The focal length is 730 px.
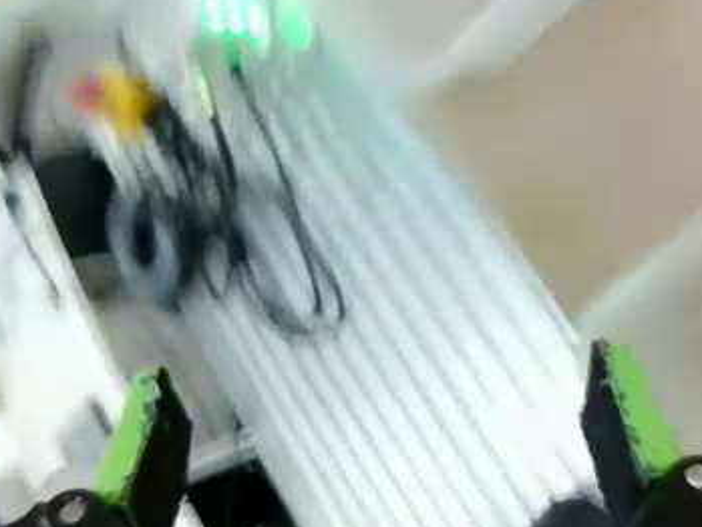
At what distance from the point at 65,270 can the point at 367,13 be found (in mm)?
546

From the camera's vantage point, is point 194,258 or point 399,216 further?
point 194,258

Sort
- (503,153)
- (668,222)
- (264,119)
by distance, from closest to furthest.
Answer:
(668,222), (503,153), (264,119)

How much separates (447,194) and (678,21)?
29.5 centimetres

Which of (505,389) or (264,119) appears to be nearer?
(505,389)

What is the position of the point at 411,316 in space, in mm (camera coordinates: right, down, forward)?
(54, 48, 654)

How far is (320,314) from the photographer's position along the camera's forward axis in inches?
28.33

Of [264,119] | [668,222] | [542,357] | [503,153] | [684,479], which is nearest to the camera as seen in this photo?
[684,479]

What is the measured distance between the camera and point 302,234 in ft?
2.349

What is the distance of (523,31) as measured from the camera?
38.8 centimetres

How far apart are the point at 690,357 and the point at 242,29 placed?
1.705 ft

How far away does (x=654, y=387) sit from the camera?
1.221 ft

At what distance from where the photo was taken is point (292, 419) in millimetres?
778

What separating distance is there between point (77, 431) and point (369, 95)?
1.757 ft

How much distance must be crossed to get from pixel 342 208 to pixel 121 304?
0.363 m

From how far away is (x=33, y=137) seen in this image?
894mm

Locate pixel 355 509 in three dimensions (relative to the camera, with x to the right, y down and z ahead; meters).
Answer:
(0.004, 0.260, 0.742)

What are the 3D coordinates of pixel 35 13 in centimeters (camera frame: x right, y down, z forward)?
(-25.6, -19.7, 52.7)

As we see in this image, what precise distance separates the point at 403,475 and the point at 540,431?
0.532 ft

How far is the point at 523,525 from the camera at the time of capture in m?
0.611

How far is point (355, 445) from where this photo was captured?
725 millimetres

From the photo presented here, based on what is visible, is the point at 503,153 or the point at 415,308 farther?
the point at 415,308

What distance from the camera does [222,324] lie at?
823 millimetres
